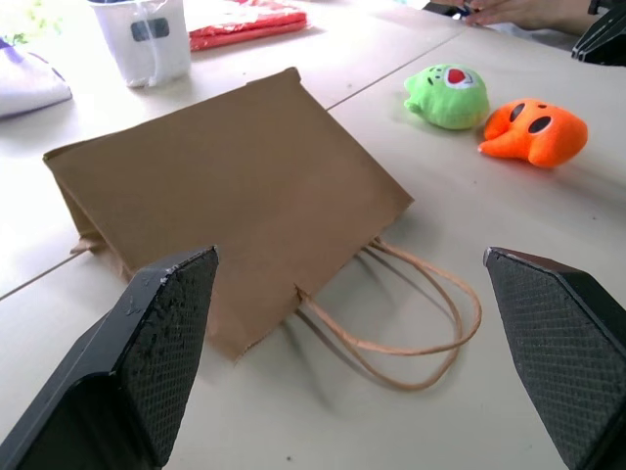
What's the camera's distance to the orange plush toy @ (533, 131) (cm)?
~36.5cm
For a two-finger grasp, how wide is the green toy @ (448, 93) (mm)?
~81mm
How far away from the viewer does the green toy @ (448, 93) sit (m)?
~0.402m
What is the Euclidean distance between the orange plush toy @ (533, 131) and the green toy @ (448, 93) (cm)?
~9.2cm
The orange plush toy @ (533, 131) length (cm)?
~9.3cm
